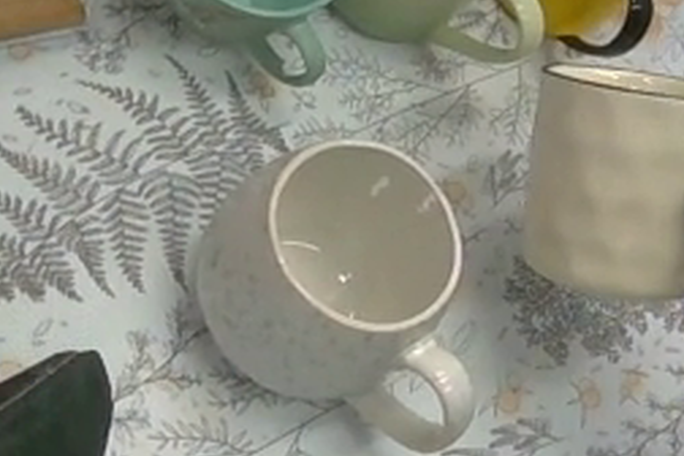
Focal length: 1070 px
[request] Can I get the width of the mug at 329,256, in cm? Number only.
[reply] 9.6
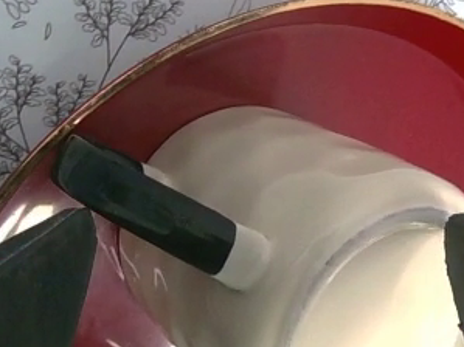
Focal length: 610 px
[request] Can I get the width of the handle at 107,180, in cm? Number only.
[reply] 1.3
